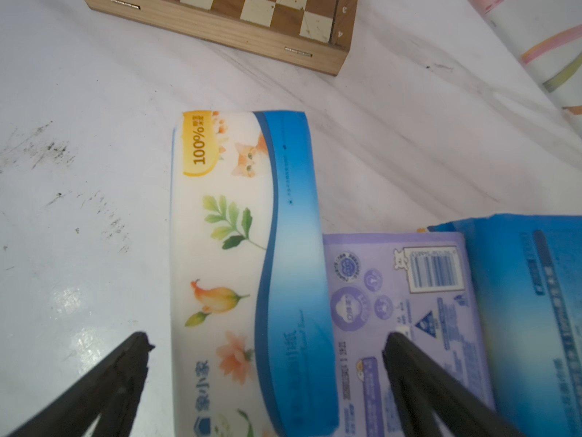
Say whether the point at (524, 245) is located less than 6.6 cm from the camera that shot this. No
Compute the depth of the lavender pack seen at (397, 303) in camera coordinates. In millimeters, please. 144 mm.
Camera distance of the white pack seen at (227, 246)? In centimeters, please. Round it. Roughly 10 cm from the viewpoint.
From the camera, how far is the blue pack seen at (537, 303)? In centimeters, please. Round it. 15 cm, roughly.
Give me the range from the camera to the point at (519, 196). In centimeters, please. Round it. The camera is 25 cm from the point at (519, 196).
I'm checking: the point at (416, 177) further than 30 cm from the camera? No
